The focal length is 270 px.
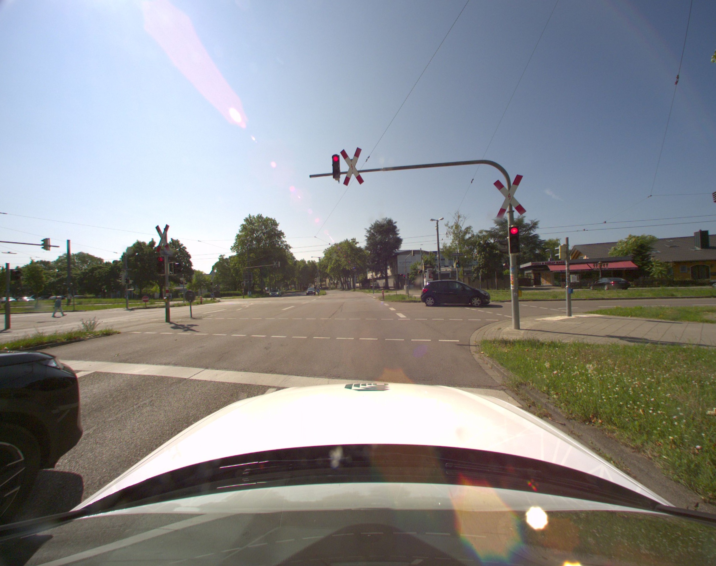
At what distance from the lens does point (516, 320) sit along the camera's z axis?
10087mm

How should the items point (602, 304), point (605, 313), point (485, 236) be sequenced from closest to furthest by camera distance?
point (605, 313) < point (602, 304) < point (485, 236)

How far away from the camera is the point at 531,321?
9.87 meters

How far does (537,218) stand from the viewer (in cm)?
6497

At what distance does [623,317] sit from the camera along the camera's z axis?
10.1 metres

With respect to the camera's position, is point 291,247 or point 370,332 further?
point 291,247

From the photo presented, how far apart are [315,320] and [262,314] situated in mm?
4898

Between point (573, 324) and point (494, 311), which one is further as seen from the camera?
point (494, 311)

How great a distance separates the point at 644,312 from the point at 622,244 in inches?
1588

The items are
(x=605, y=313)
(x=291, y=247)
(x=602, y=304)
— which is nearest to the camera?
(x=605, y=313)

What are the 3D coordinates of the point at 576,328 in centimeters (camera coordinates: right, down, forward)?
(647, 141, 812)

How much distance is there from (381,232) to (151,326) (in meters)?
58.9

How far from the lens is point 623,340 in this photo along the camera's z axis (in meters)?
6.42

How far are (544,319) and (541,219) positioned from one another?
224ft

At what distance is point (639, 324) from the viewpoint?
8.46 metres

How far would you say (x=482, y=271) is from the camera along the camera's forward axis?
41.7 meters

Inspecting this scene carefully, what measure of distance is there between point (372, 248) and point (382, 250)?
2.72 metres

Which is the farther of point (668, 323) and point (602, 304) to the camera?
point (602, 304)

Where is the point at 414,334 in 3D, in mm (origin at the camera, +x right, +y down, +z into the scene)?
(1497, 1517, 7754)

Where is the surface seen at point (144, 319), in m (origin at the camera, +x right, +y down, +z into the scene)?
(-11.90, 2.06, 14.55)

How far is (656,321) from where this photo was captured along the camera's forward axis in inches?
358

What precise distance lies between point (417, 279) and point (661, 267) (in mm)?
34449

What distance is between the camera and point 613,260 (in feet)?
124
